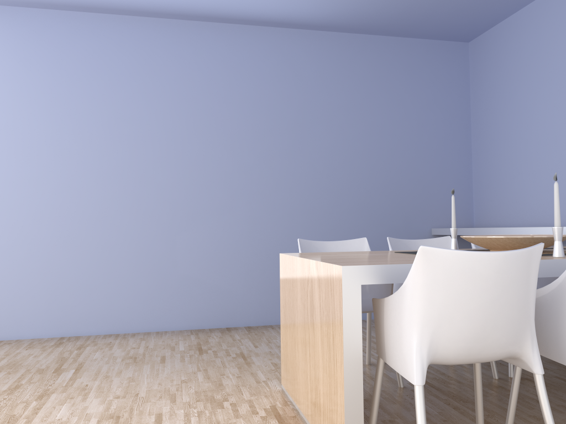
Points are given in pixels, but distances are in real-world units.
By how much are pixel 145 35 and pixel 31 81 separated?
100 centimetres

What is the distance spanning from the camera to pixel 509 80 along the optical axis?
14.2ft

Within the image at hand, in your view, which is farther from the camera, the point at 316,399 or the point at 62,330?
the point at 62,330

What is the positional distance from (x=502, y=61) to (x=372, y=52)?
1167 mm

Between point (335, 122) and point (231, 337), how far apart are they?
2152mm

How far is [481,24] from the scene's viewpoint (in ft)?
14.7

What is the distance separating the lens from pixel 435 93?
4804 millimetres

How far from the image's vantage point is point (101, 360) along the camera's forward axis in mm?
3240

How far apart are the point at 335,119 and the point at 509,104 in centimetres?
153

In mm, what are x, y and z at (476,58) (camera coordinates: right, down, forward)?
(1889, -1505, 4793)

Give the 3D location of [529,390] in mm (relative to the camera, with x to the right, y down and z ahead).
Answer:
(1272, 921, 2532)

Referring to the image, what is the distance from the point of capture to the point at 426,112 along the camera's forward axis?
4.78 metres

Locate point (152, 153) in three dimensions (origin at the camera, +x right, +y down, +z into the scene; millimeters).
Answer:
(-1117, -498, 4188)

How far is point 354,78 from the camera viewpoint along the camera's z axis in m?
4.62

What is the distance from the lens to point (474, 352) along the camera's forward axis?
1530mm

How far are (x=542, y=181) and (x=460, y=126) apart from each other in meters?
1.14

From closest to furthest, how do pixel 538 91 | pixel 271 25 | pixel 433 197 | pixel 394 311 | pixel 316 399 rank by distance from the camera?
pixel 394 311, pixel 316 399, pixel 538 91, pixel 271 25, pixel 433 197

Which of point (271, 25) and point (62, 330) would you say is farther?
point (271, 25)

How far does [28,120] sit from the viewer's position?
398 centimetres

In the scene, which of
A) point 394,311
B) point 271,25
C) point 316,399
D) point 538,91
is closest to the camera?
point 394,311

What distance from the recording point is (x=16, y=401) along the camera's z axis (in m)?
2.47

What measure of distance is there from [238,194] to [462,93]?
8.10 feet
